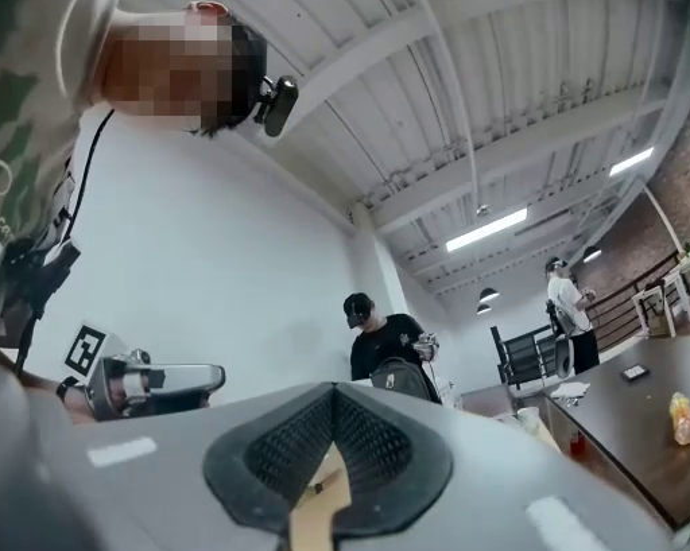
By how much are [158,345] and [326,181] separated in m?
2.077

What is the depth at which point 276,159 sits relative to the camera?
1516 mm

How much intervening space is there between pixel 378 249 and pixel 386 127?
120.1cm

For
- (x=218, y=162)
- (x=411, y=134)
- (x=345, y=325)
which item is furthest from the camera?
(x=411, y=134)

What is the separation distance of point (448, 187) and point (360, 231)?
3.545ft

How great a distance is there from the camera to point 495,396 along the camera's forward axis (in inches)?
124.21

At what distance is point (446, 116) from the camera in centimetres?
156.5

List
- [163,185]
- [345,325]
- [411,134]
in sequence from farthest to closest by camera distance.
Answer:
1. [411,134]
2. [345,325]
3. [163,185]

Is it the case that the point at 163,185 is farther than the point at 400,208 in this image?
No

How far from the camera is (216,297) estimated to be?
2.519ft

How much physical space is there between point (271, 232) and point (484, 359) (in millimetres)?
6480

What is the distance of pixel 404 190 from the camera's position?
2.323 meters

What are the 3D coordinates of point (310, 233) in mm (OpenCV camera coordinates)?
(-279, -344, 1634)

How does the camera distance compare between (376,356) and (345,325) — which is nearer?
(376,356)

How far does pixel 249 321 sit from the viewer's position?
861 millimetres

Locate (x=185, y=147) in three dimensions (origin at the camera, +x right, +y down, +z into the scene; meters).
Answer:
(-0.901, -0.750, 0.873)

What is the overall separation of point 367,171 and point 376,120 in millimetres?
571

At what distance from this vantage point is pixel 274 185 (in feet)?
4.830

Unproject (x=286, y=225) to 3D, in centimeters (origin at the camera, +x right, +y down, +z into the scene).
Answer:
(-41.5, -35.9, 139.8)

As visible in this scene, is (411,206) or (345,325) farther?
(411,206)

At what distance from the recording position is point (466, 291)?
5856mm

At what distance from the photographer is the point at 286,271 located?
3.985ft

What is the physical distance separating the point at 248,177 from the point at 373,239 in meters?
1.374
